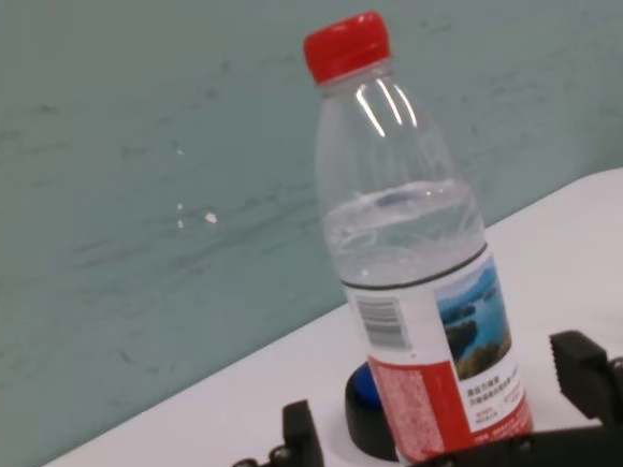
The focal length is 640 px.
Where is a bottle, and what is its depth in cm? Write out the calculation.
Location: (402, 219)
Endpoints: (333, 261), (478, 211)
Size in pixels = sqrt((478 - 333)^2 + (261 - 211)^2) = 153 px
True size ≈ 6.2 cm
Depth = focal length * true size / size in pixels = 640 * 6.2 / 153 = 25.9 cm
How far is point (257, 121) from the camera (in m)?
0.543
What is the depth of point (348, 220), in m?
0.259
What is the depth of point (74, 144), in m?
0.475
